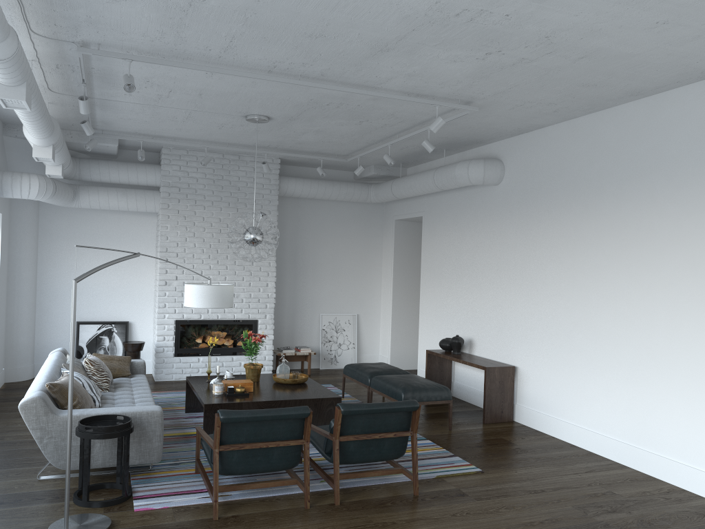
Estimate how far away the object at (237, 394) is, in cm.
584.5
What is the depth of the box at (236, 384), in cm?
601.9
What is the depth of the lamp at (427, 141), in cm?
644.7
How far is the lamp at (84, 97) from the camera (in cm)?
520.4
